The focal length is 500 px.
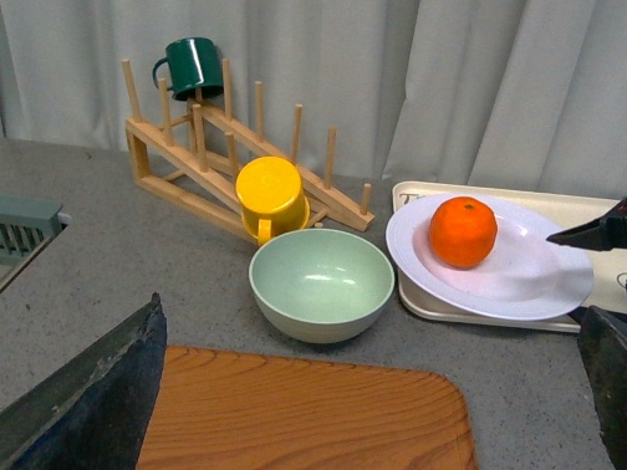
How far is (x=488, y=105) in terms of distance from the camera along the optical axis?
0.684 metres

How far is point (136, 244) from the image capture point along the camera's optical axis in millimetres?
596

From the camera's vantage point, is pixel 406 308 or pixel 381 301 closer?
pixel 381 301

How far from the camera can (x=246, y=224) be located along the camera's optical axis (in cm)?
54.9

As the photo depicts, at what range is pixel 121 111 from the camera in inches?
30.28

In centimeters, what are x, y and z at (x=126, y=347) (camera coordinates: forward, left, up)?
(8.2, 3.1, -1.9)

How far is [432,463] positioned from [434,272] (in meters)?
0.241

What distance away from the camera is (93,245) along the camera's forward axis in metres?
0.593

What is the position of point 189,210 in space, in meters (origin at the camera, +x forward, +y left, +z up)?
(0.661, 0.164, 0.032)

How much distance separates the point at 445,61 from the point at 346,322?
39.5 centimetres

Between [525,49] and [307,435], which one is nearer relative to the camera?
[307,435]

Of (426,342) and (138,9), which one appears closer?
(426,342)

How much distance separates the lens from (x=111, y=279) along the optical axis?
1.777 ft

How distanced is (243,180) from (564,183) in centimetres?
49.0

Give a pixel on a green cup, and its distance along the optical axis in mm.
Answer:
[193, 64], 667 mm

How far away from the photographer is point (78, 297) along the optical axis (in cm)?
51.5

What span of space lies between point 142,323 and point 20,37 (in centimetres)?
78.8

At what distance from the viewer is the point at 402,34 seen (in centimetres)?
64.4
